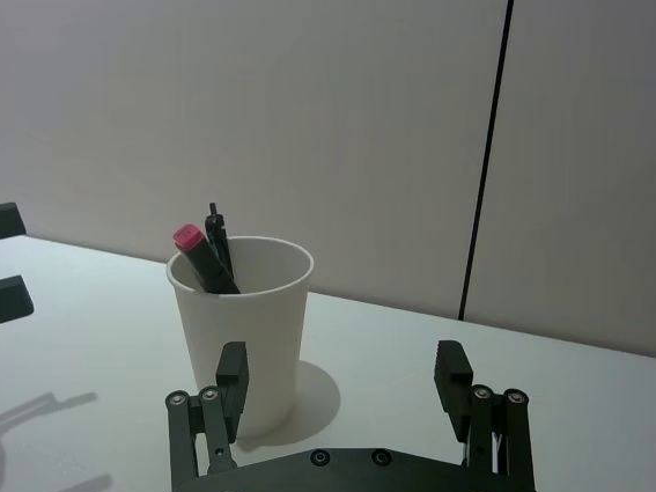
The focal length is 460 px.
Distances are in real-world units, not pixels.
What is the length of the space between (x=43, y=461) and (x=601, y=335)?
0.442m

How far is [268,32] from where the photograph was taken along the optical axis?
1.326 feet

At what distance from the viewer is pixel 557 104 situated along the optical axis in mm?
354

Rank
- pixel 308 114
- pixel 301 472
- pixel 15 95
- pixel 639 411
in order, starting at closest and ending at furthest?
pixel 301 472 < pixel 639 411 < pixel 308 114 < pixel 15 95

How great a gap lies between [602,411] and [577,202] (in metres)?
0.162

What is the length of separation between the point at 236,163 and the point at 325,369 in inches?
8.99

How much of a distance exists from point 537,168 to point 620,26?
0.356 feet

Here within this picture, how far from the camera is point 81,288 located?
47.3cm

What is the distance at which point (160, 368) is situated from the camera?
0.354m

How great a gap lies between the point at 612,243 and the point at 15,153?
658 millimetres

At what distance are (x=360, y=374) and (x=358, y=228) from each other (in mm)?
148

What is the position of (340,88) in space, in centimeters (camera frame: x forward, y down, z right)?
(40.2, -13.8, 1.1)

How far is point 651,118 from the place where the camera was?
337 mm

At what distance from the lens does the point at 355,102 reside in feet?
1.320

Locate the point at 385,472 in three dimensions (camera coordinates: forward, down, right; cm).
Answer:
(11.1, 5.6, 1.4)

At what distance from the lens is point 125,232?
0.545 meters

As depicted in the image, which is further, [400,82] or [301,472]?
[400,82]

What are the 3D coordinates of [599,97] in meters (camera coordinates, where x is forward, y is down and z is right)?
(0.343, -0.110, 0.201)

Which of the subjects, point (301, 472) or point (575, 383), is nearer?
point (301, 472)

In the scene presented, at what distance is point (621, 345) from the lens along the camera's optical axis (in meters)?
0.404

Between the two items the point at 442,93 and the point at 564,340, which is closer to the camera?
the point at 442,93

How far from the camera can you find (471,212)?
40.5 centimetres

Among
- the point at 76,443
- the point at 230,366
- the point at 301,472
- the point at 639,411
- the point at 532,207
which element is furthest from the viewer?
the point at 532,207
